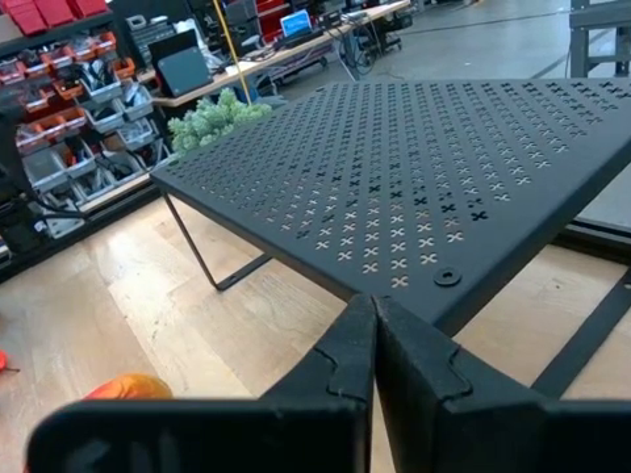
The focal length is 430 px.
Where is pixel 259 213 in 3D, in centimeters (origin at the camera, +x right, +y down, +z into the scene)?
(-3.1, -1.3, 23.8)

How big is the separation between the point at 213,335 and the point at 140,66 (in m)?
2.346

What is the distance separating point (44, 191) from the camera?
206.1 cm

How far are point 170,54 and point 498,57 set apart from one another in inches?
110.61

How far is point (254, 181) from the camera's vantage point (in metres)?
0.280

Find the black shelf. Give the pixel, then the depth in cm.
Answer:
(458, 157), 21.9 cm

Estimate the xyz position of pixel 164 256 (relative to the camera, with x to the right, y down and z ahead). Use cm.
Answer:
(-19.2, 2.6, 54.4)

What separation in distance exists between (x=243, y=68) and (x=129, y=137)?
2.344ft

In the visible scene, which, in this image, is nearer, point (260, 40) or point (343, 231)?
point (343, 231)

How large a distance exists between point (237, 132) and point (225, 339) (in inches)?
7.47

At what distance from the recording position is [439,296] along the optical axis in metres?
0.140

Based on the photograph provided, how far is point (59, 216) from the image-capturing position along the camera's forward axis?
27.47 inches

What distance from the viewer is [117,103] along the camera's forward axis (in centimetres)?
209.8

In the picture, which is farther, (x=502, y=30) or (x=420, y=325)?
(x=502, y=30)

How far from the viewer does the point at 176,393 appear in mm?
335

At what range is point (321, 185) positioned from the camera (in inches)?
9.52

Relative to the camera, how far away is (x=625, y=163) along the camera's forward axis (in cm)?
18.1

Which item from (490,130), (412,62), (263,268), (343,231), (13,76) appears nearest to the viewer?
(343,231)
